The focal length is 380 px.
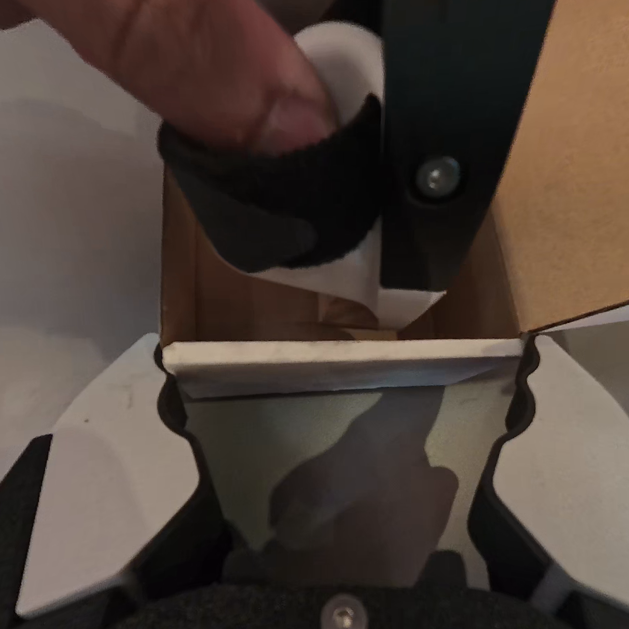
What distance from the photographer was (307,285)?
104mm

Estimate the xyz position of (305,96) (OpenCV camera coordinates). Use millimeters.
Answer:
(-1, -31, 60)

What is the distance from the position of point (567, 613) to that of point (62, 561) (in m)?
0.077

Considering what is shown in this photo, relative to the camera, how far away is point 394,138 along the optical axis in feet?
0.164

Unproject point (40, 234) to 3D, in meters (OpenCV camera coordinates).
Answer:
(-0.104, -0.029, 0.162)

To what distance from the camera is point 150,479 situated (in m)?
0.072

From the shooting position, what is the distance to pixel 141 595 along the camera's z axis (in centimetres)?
5.9

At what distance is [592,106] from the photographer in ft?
0.456

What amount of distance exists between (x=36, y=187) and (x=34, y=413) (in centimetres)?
9.0

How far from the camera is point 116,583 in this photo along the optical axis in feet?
0.182

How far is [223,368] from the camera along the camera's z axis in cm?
10.2

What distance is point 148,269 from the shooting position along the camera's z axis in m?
0.162

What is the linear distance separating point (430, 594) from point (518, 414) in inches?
2.30

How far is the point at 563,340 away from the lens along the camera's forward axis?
17.9cm

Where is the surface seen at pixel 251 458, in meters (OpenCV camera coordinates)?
(-0.023, 0.054, 0.140)

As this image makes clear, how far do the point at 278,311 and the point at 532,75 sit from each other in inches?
5.07
